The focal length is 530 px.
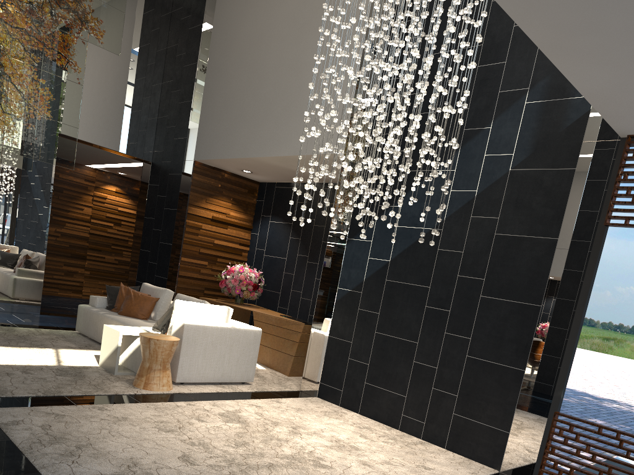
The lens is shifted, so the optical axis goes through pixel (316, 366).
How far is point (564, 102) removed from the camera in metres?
4.36

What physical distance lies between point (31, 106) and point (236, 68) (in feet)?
9.08

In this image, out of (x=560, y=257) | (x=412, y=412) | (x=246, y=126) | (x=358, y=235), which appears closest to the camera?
(x=560, y=257)

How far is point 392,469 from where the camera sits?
418 centimetres

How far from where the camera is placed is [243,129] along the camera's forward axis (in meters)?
7.37

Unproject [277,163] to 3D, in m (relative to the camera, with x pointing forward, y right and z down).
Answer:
(7.32, -0.55, -2.77)

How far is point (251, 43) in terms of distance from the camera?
7296mm

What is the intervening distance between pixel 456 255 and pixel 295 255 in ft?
12.8

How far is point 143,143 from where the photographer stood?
9006 millimetres

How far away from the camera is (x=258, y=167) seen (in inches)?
309

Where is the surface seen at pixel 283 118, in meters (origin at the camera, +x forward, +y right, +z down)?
(6.80, -0.43, -3.15)

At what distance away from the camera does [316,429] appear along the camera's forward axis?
16.1ft

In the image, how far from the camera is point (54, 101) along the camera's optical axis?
23.4 ft

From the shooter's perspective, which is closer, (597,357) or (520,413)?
(597,357)

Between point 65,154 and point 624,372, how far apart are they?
24.1ft

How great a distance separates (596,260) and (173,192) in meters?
6.71

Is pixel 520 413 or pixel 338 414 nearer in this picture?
pixel 520 413

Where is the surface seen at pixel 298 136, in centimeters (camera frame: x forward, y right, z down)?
(659, -23, -283)

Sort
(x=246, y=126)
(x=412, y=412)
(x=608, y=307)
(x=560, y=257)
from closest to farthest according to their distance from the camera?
(x=608, y=307), (x=560, y=257), (x=412, y=412), (x=246, y=126)

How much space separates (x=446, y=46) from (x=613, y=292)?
2205 millimetres

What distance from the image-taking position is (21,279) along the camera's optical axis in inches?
324

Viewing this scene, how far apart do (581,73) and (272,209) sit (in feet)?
20.6

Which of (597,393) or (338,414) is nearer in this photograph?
(597,393)
